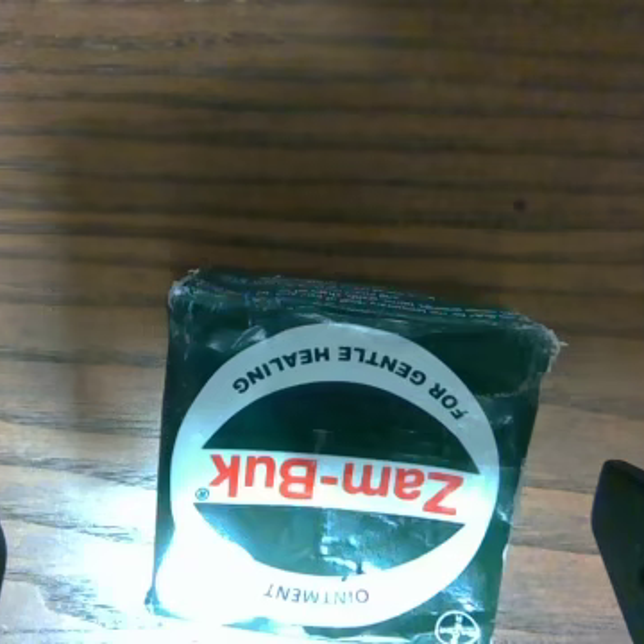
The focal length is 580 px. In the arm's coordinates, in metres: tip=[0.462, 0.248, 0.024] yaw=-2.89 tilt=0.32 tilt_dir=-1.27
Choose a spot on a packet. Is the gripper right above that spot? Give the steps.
Packet: pixel (349, 405)
Going straight down, the gripper lands at: (278, 522)
Offset right in the picture ≈ 0.012 m
Offset up in the picture ≈ 0.021 m
Picture right, in the arm's axes = (cos(yaw), sin(yaw)) = (cos(-2.89), sin(-2.89)) = (-0.969, -0.249)
Picture up, in the arm's axes = (-sin(yaw), cos(yaw)) = (0.249, -0.969)
Move = offset right × picture right + offset up × picture up = 0.012 × (-0.969, -0.249) + 0.021 × (0.249, -0.969) = (-0.006, -0.023) m
New position = tip + move = (0.462, 0.248) + (-0.006, -0.023) = (0.456, 0.225) m
Length of the move = √((-0.006)² + (-0.023)²) = 0.024 m
Lined up (within 0.02 m)? 0.024 ≥ 0.02, so no
